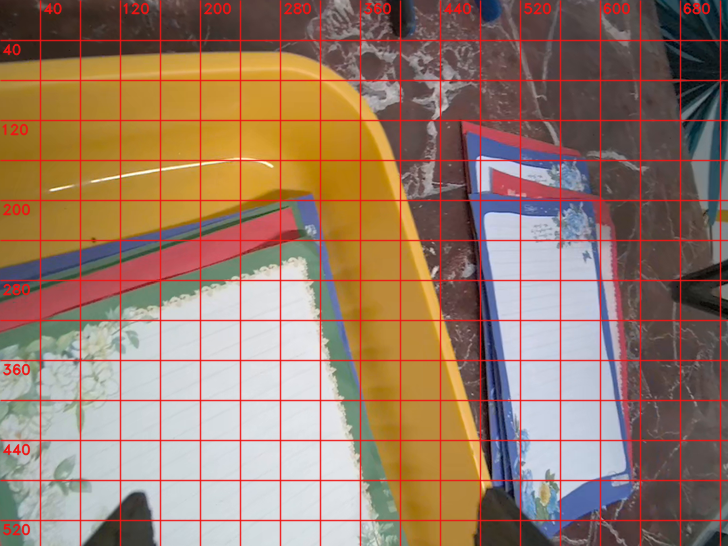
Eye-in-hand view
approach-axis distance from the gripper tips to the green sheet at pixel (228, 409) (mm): 107
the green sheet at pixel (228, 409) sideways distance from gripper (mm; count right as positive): -43
